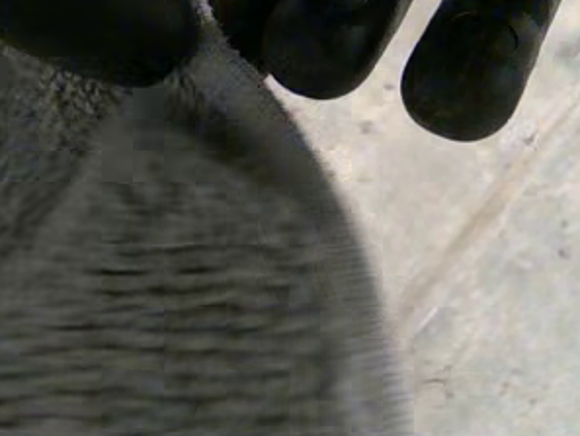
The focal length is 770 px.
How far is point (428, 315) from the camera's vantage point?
628 millimetres

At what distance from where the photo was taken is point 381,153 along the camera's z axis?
0.727 meters

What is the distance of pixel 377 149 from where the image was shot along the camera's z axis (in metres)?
0.731

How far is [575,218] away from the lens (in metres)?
0.666

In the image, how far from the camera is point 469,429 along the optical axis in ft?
1.875

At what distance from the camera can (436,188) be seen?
2.293 feet

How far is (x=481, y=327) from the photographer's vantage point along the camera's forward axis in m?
0.617

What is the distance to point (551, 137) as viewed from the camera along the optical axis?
28.27 inches

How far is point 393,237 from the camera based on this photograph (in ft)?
2.212
